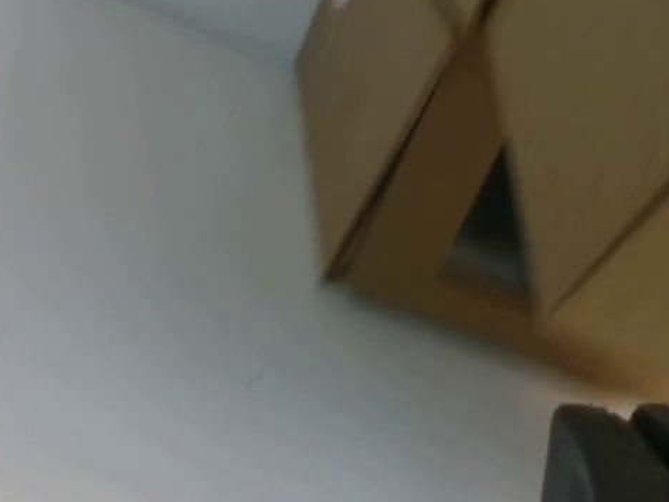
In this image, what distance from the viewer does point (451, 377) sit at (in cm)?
42.6

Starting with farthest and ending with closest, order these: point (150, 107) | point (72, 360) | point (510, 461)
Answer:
point (150, 107), point (510, 461), point (72, 360)

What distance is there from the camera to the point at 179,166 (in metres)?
0.465

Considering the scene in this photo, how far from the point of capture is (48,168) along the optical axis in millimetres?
406

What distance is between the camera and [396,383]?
0.400 metres

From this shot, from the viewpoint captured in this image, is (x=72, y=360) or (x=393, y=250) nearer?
(x=72, y=360)

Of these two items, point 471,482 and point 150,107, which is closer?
point 471,482

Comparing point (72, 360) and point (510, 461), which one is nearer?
point (72, 360)

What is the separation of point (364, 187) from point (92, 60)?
8.28 inches

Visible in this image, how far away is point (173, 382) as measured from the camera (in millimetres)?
331

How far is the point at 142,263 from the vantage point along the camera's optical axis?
1.251 feet

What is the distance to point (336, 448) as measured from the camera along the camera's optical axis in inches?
13.63

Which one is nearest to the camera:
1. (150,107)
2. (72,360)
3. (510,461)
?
(72,360)

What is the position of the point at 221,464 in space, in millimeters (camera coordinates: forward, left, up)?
(310, 41, -78)

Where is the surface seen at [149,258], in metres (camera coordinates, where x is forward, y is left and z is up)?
(0.385, 0.084, -0.003)

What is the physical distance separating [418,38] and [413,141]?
53 mm

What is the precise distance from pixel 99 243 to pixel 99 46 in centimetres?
20.8

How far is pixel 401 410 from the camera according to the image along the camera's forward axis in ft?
1.267

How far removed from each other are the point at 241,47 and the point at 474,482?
38.1 cm

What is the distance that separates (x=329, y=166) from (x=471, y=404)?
0.150 meters

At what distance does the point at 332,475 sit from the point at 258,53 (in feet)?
1.258

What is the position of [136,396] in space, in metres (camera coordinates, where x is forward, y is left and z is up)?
(0.316, 0.074, -0.054)

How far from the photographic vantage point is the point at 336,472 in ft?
1.100
